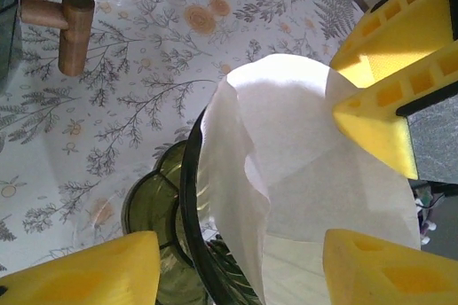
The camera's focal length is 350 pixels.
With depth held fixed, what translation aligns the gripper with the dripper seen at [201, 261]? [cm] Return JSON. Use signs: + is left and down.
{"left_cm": 1.2, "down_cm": 1.2}
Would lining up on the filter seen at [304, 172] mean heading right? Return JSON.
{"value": true}
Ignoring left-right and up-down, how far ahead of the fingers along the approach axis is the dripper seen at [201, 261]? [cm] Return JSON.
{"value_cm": 0.6}
